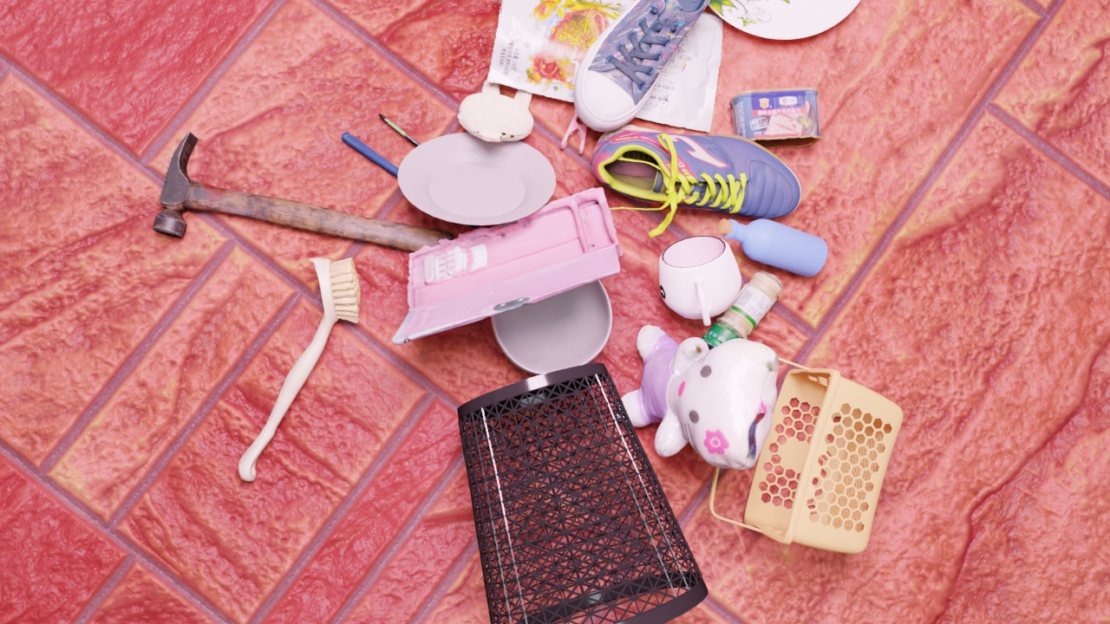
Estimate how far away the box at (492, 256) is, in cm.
81.7
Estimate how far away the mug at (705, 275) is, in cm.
87.5
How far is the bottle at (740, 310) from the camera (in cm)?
91.2
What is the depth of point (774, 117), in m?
0.90
